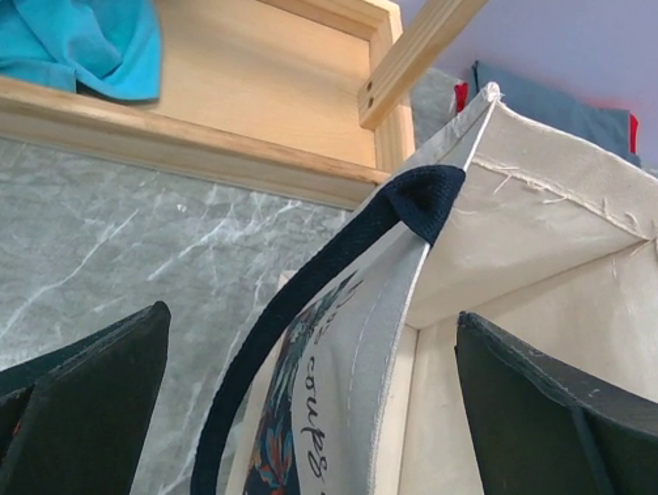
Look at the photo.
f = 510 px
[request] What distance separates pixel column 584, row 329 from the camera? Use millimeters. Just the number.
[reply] 300
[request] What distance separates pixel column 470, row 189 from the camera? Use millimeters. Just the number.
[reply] 258
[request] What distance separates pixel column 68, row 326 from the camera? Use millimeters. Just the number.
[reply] 346
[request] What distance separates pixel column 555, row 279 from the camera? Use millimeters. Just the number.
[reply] 324
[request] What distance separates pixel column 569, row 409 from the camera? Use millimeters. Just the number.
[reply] 78
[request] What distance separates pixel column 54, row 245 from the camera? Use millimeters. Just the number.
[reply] 361
